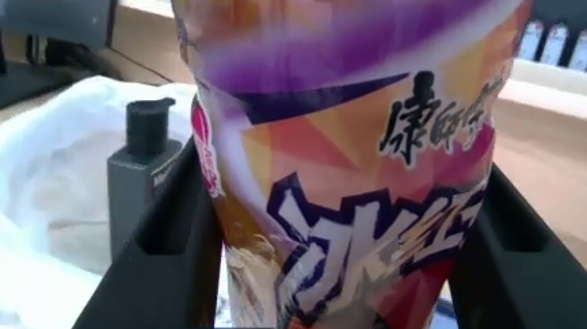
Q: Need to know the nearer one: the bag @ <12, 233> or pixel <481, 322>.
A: pixel <481, 322>
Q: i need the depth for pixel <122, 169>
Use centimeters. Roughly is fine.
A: Estimated at 33 cm.
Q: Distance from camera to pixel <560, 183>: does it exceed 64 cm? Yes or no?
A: No.
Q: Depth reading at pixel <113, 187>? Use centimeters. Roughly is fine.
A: 33 cm.
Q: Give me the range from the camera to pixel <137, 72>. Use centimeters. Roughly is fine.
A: The camera is 76 cm from pixel <137, 72>.
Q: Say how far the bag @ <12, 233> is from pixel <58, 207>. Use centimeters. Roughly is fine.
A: Roughly 9 cm.
